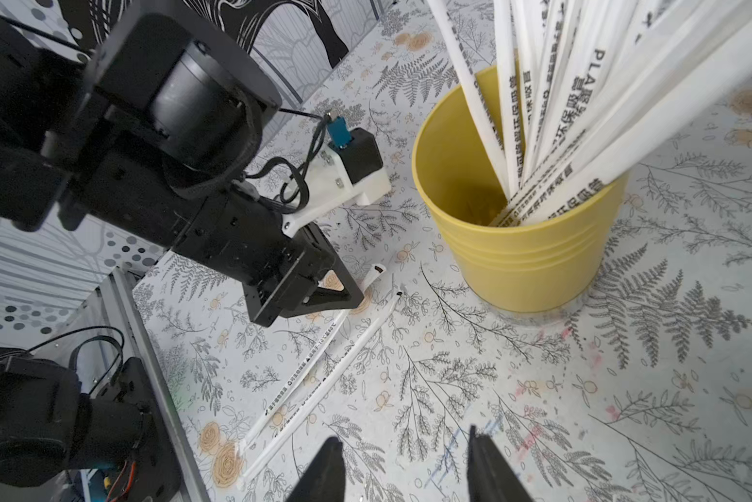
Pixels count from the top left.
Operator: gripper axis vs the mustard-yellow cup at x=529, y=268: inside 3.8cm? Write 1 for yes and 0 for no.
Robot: 0
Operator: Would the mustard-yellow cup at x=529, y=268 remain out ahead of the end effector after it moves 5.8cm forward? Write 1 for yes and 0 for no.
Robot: 1
